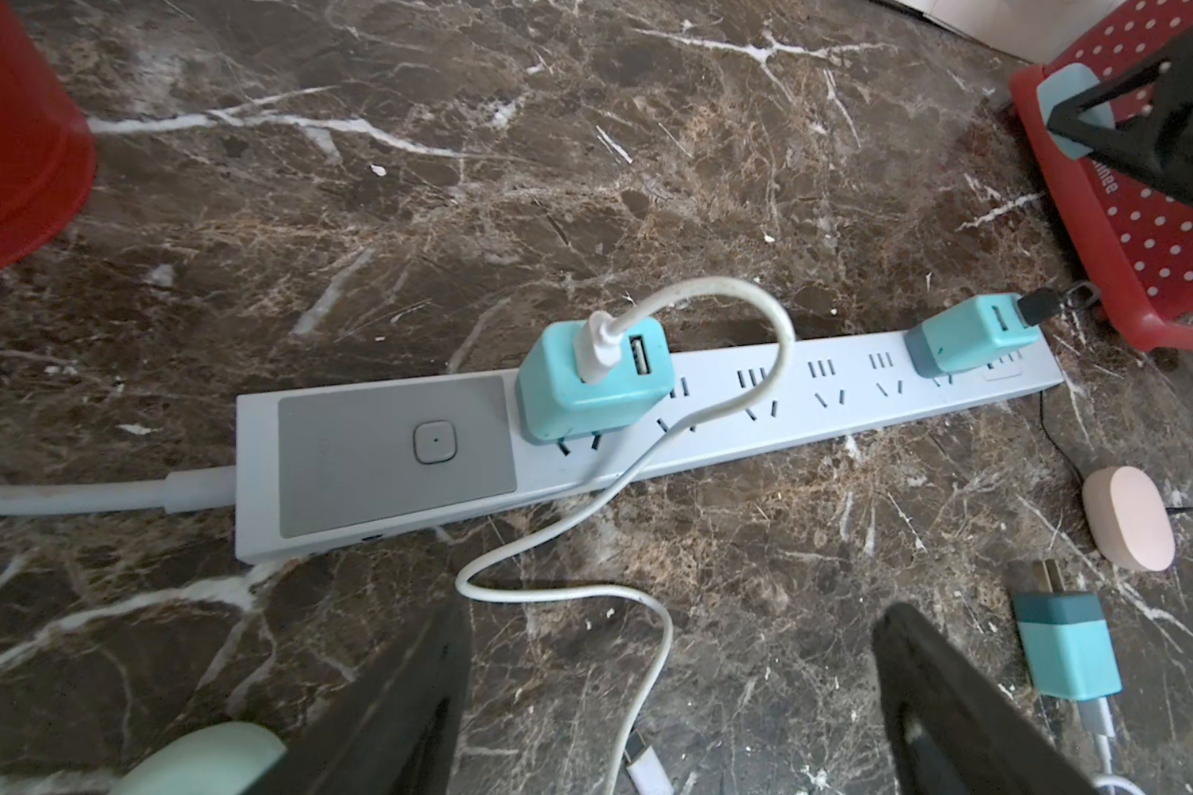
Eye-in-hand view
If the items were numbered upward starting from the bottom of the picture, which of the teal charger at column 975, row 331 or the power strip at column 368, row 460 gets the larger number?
the teal charger
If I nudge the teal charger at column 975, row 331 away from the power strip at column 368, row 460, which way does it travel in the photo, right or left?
right
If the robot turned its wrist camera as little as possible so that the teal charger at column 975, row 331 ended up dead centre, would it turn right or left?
right
